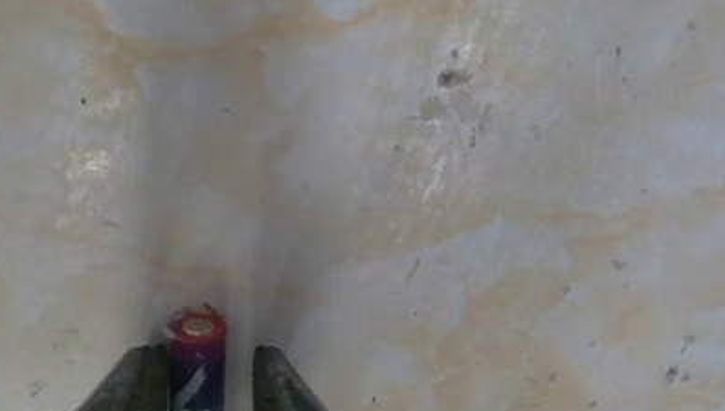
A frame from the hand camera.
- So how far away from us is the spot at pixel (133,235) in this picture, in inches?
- Approximately 5.3 in
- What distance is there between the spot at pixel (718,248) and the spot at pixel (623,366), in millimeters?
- Approximately 27 mm
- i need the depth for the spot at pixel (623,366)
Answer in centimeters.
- Approximately 15.7 cm
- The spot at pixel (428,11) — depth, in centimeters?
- Approximately 12.8 cm
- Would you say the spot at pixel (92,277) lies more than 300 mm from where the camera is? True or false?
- False
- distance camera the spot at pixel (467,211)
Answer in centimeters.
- Approximately 14.1 cm
